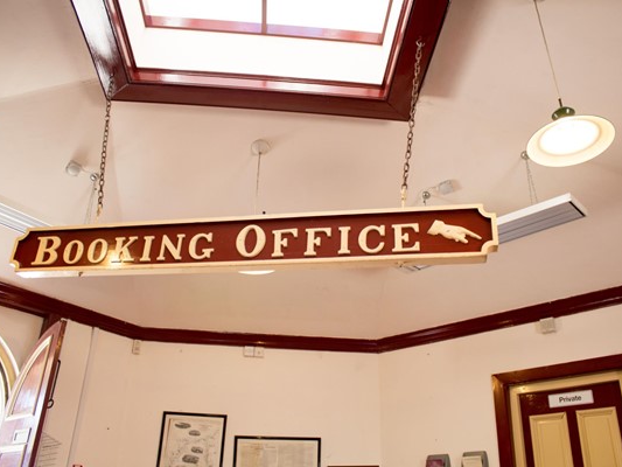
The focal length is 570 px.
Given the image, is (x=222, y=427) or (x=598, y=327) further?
(x=222, y=427)

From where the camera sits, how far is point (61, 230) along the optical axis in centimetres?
243

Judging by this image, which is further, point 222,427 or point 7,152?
point 222,427

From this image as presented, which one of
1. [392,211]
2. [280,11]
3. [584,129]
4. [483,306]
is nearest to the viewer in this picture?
[392,211]

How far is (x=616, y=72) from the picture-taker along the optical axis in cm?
350

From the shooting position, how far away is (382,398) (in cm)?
621

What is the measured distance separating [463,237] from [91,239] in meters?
1.50

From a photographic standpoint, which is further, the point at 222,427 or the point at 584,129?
the point at 222,427

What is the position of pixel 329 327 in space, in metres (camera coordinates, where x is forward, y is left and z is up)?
(6.26, -0.21, -1.04)

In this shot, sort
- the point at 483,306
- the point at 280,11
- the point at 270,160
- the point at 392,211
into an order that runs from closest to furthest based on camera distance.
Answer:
1. the point at 392,211
2. the point at 280,11
3. the point at 270,160
4. the point at 483,306

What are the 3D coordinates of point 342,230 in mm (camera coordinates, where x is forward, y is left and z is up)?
(2157, -120, 11)

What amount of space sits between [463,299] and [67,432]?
3.91 meters

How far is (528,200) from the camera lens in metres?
4.52

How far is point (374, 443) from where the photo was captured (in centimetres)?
603

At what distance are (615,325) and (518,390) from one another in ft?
3.52

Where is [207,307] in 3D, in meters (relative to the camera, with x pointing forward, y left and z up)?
(5.97, 1.09, -0.78)

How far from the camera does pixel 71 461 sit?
5079 mm

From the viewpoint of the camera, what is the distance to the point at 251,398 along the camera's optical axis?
600cm

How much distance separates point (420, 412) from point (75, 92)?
4.37m

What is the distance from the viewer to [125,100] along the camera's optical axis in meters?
4.02

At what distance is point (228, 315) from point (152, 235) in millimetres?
3837

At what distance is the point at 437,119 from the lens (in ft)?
13.5

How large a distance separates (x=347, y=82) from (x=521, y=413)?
11.4ft
